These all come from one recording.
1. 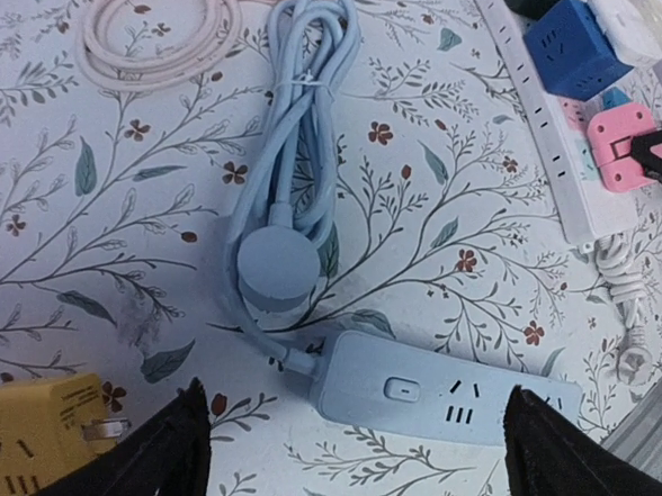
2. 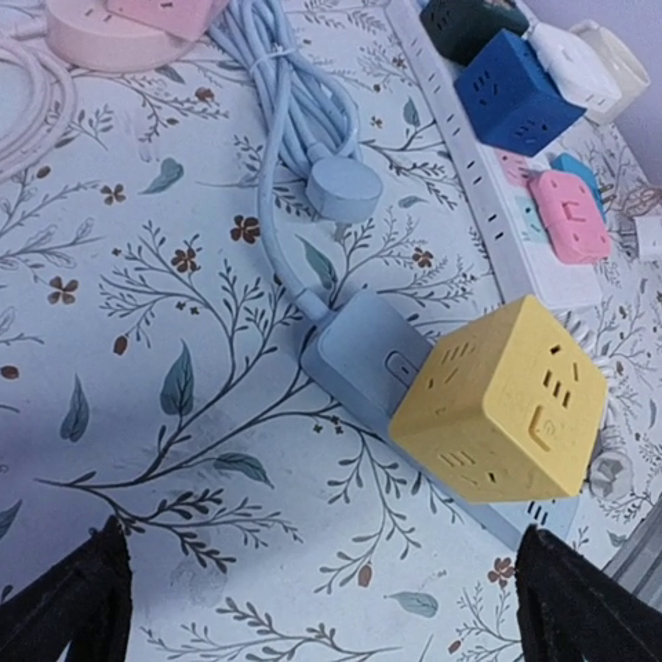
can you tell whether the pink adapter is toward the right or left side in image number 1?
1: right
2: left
1
